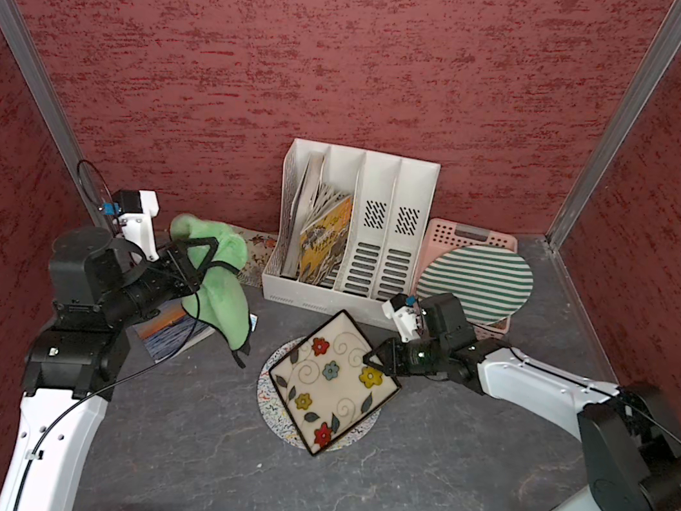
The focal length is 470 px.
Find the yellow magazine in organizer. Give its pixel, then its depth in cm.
(320, 244), 101.1 cm
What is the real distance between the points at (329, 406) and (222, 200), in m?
0.59
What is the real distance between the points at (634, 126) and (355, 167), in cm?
59.0
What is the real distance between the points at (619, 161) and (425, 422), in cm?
71.5
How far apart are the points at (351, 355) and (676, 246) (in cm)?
63.5
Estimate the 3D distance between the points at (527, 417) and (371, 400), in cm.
33.2
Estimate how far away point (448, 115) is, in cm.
100.3
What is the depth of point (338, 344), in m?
0.93
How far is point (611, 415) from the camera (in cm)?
47.0
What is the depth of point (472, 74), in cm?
93.1
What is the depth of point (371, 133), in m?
1.03
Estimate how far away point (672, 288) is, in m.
0.88
